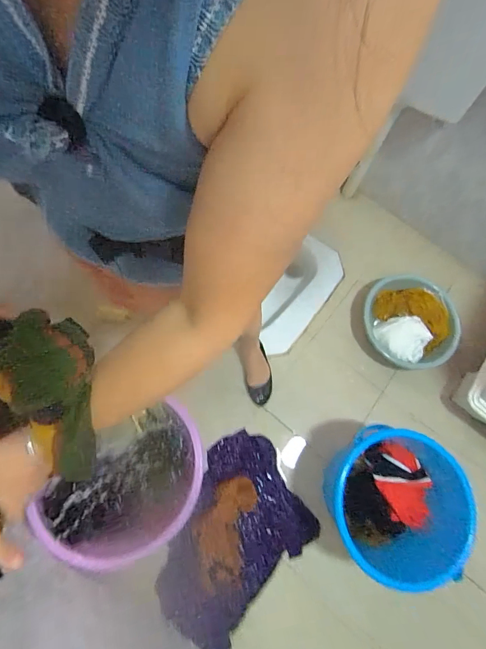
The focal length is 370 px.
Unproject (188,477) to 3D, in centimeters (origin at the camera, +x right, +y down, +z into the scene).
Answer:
(-13.3, 38.2, 95.7)

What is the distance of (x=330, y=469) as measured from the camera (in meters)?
1.055

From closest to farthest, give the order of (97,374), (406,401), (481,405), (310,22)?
(310,22), (97,374), (481,405), (406,401)

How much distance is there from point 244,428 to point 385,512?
440 mm

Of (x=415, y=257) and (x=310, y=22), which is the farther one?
(x=415, y=257)

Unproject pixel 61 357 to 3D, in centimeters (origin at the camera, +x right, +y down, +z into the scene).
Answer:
(-14.1, 2.5, 29.8)

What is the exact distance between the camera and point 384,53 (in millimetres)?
150

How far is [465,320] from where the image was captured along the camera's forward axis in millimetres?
1129

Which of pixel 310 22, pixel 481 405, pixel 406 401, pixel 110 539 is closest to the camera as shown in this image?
pixel 310 22

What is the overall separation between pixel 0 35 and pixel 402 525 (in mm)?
1089

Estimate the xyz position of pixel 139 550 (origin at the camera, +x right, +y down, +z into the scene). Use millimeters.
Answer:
(-231, 512, 882)

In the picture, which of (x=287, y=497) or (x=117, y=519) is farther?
(x=287, y=497)

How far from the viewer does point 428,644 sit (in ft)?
3.224

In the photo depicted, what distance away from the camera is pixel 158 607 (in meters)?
0.976

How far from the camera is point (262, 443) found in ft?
3.664

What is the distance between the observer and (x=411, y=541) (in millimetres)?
880

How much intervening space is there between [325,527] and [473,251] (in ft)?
3.411

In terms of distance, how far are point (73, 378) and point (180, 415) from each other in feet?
2.384

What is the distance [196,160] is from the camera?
206 mm

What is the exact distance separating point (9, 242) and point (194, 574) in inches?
37.49

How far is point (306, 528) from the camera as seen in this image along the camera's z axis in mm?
1046

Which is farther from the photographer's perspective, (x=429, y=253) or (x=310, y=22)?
(x=429, y=253)

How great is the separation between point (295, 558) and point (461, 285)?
975mm
